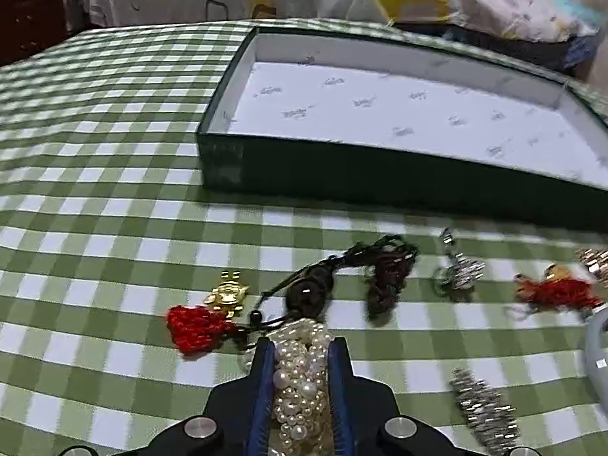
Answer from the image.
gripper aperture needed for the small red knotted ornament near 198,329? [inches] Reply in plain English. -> The width across the small red knotted ornament near 198,329 works out to 0.9 inches.
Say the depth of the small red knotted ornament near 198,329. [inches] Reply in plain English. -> Measured from the camera, the small red knotted ornament near 198,329 is 5.8 inches away.
